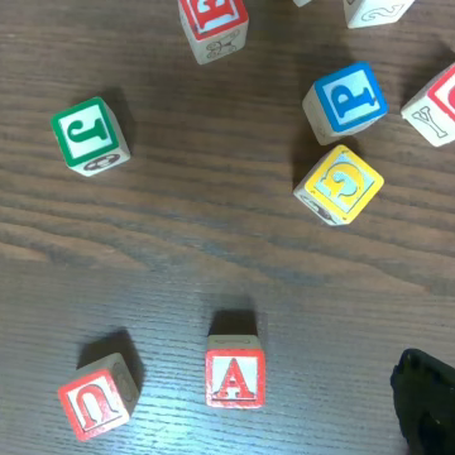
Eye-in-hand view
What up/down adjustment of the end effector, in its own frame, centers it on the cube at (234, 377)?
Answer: down: 9 cm
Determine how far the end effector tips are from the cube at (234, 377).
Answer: 12 cm
